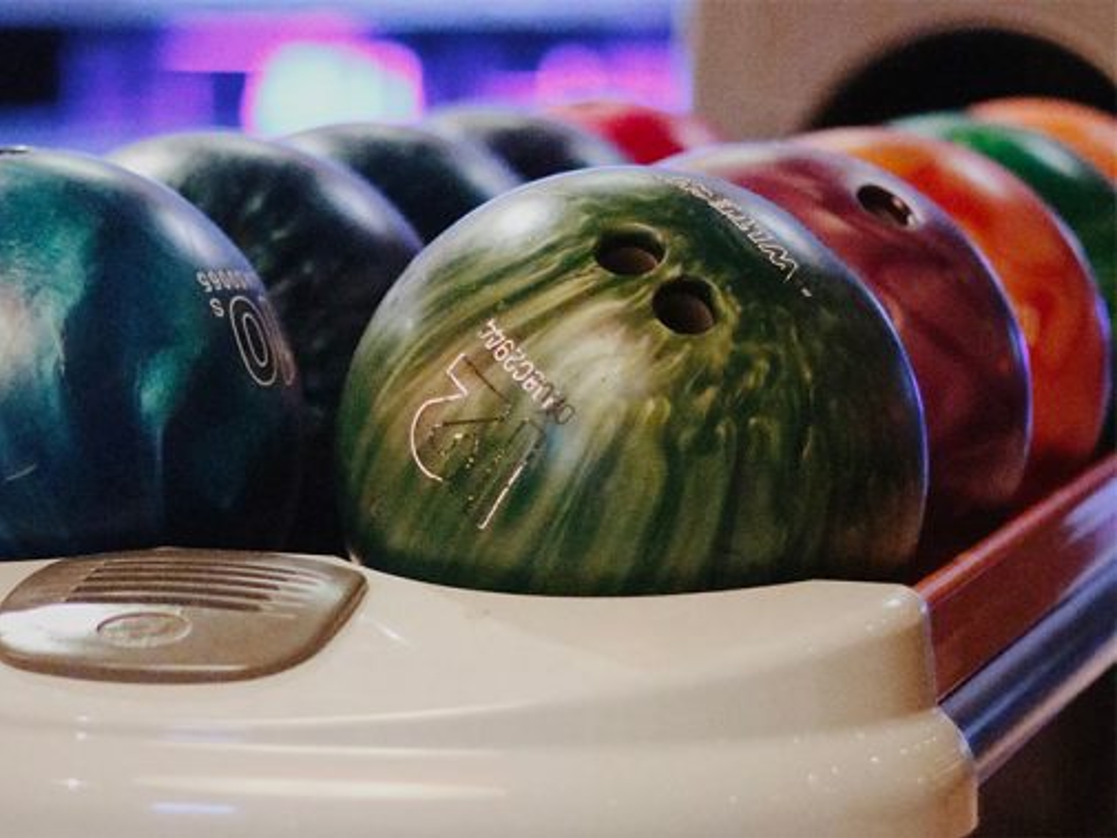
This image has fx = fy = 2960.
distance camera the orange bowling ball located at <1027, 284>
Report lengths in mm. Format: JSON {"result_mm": 1397}
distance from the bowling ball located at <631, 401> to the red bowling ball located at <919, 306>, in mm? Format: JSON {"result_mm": 262}
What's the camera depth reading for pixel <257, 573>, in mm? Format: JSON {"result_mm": 1031}
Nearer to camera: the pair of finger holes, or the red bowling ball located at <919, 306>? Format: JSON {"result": "pair of finger holes"}
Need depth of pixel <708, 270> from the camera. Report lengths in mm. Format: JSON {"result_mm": 1052}
